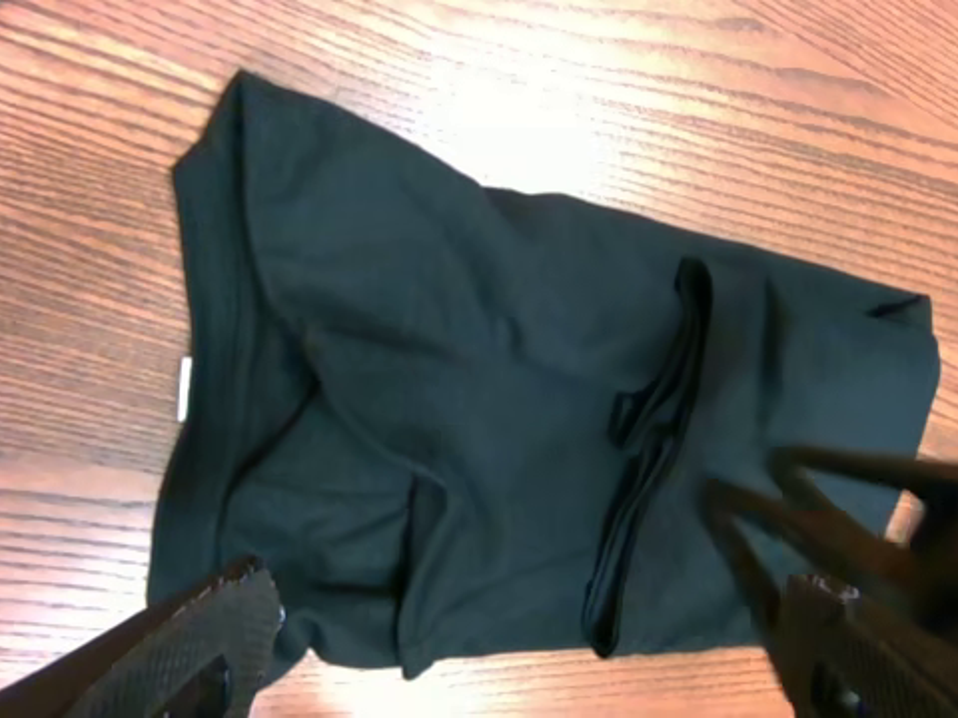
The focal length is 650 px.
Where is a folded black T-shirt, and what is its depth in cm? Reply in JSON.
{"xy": [485, 399], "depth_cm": 30.5}
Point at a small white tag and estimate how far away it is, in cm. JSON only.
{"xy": [184, 389], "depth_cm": 26.6}
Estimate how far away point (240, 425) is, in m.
0.272
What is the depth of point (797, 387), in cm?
35.8
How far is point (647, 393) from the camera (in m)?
0.333
